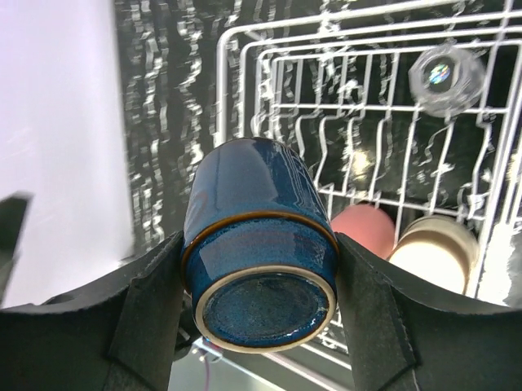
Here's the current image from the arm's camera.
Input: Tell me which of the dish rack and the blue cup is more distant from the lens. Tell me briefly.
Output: The dish rack, I'd say.
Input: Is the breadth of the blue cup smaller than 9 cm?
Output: Yes.
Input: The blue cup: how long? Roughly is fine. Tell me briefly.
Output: Maybe 9 cm.
